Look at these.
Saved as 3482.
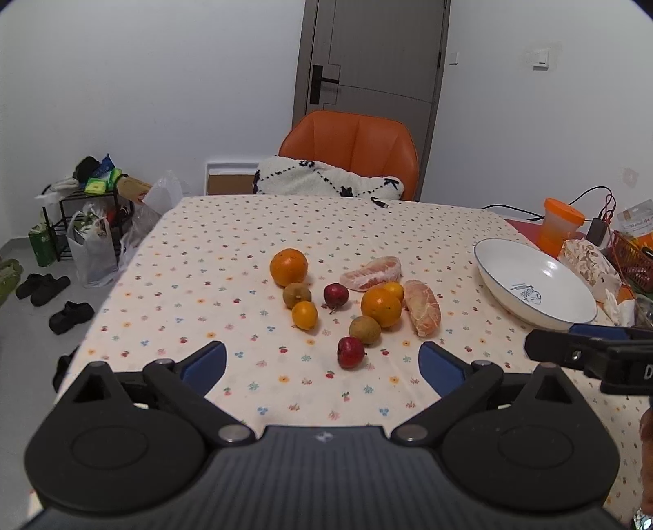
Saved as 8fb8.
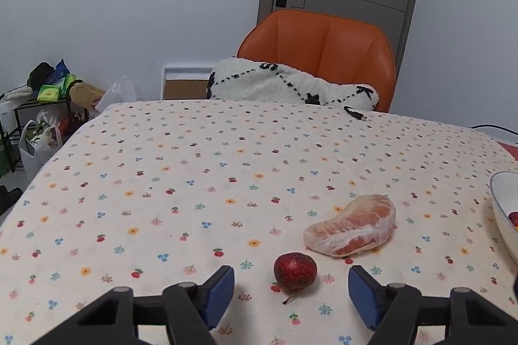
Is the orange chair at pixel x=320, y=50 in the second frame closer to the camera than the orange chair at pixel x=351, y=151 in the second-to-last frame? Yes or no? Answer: Yes
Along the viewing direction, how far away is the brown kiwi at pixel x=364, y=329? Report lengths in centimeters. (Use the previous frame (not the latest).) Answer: Around 25.4cm
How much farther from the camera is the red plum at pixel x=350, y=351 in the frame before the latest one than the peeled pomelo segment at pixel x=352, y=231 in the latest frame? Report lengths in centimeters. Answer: 3.1cm
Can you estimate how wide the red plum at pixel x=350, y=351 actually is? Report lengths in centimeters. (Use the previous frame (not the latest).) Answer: Around 2.3cm
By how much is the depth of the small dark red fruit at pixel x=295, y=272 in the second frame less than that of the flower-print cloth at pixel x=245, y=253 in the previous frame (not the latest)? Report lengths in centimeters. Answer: 21.3cm
